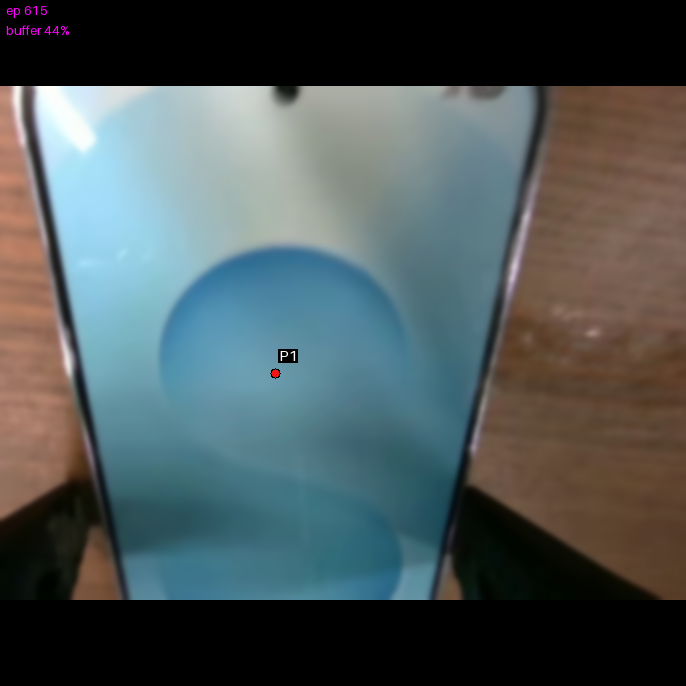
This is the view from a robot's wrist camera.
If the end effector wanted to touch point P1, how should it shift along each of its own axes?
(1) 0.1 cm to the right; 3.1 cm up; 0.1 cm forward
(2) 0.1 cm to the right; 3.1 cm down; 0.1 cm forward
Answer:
1
